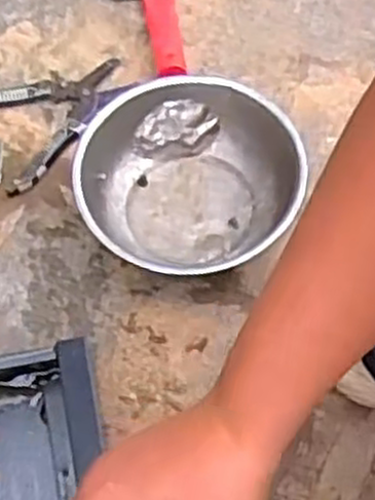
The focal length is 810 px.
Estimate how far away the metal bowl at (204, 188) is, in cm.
73.0
